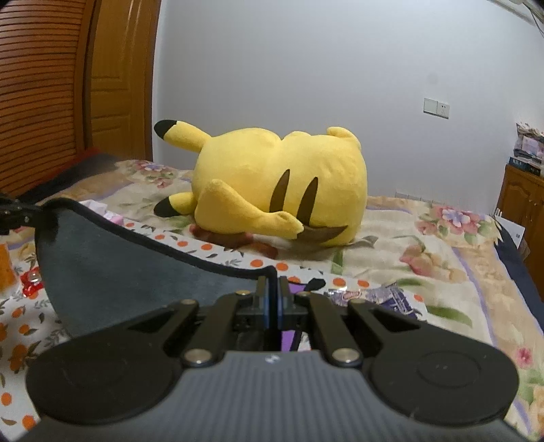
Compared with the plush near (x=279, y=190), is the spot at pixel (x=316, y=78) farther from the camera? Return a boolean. true
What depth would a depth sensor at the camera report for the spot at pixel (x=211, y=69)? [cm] 148 cm.
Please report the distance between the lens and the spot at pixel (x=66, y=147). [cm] It's about 69 cm away.
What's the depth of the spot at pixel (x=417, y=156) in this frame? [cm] Roughly 132 cm.
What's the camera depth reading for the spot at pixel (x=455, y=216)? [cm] Around 67 cm.
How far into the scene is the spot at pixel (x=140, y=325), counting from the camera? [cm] The spot at pixel (x=140, y=325) sits about 7 cm away.
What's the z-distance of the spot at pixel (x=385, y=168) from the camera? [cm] Close to 142 cm.
